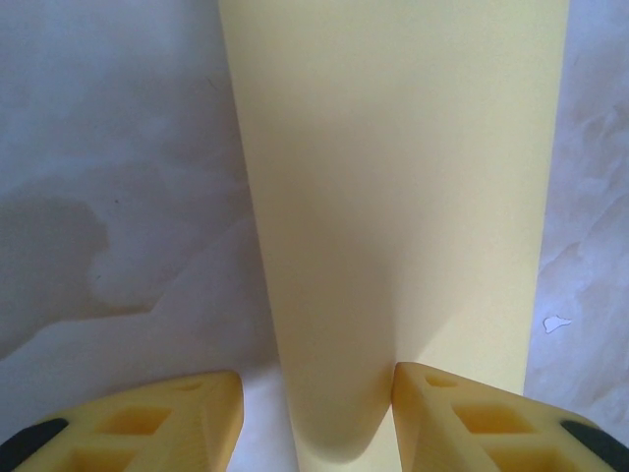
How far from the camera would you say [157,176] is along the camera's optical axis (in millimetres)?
65

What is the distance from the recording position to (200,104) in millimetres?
64

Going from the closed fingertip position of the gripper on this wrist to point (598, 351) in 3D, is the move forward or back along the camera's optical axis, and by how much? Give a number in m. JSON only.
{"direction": "forward", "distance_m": 0.053}

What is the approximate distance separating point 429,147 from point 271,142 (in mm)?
37

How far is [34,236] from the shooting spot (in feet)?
0.20

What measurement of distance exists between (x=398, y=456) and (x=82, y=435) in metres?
0.09

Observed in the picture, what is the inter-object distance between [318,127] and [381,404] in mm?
76

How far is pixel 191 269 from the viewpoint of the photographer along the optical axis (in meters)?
0.07

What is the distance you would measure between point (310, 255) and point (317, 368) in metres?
0.03

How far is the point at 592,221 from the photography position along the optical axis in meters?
0.12

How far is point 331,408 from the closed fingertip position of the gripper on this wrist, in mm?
11

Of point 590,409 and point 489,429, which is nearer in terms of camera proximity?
point 489,429

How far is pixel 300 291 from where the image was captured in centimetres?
8.3

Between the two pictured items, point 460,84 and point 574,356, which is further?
point 574,356

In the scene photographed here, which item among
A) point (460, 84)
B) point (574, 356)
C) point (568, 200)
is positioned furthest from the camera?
point (574, 356)

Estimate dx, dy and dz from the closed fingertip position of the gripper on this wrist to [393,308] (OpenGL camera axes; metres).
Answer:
(0.020, 0.017, -0.002)

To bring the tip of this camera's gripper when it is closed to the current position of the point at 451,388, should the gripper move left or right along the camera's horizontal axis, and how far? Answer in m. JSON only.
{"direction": "right", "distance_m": 0.028}

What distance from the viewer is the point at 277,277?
0.263 ft

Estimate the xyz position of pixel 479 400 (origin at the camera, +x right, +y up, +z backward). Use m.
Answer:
(0.032, -0.030, -0.072)

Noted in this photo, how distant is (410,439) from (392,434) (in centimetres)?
3.6

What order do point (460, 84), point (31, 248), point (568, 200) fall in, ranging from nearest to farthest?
point (31, 248)
point (460, 84)
point (568, 200)

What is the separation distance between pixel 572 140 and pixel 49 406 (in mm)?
136

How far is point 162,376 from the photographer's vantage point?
3.01 inches

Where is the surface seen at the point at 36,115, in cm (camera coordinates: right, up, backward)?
(-3.9, 1.8, -5.6)

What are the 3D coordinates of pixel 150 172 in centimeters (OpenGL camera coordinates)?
(-2.6, 1.1, -6.4)

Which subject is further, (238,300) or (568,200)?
(568,200)

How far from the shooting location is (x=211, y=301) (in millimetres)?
76
